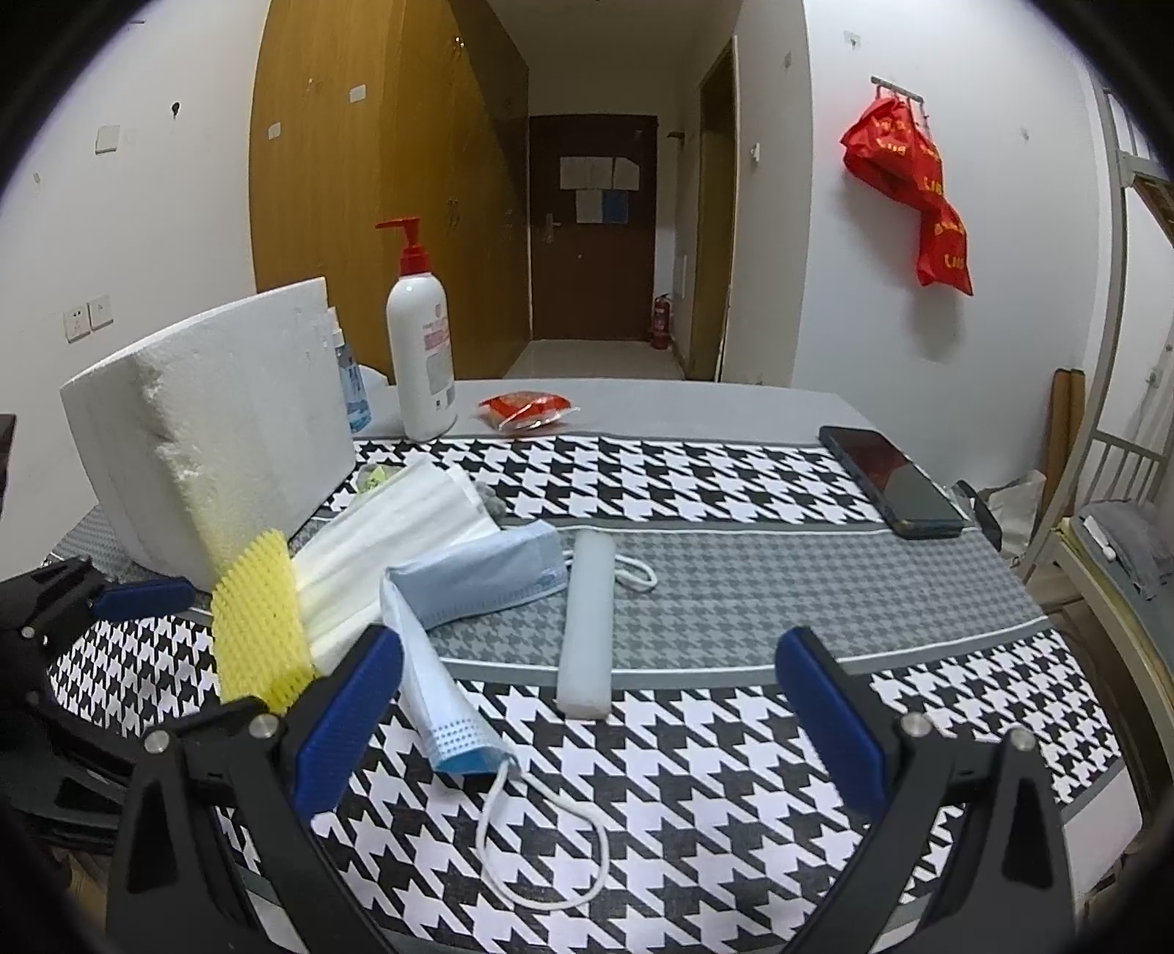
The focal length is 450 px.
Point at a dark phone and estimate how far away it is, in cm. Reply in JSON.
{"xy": [891, 481], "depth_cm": 30.4}
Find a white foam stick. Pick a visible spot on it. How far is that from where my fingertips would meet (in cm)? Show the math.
Where the fingertips would meet: pixel (591, 623), depth: about 12.9 cm
White foam stick: pixel (587, 624), depth: about 19.8 cm
Ahead = object depth - fingertip depth = 19.8 - 12.9 = 6.9 cm
Right of the fingertips: about -0.1 cm
Down from the fingertips: about 2.0 cm
Distance = sqrt(ahead^2 + right^2 + down^2) = sqrt(6.9^2 + (-0.1)^2 + 2.0^2) = 7.2 cm
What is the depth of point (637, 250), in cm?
330.4
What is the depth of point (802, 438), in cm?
39.2
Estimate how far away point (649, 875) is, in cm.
11.1
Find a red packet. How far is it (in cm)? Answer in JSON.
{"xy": [525, 408], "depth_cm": 37.9}
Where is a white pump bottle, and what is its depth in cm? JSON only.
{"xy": [422, 352], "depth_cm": 34.2}
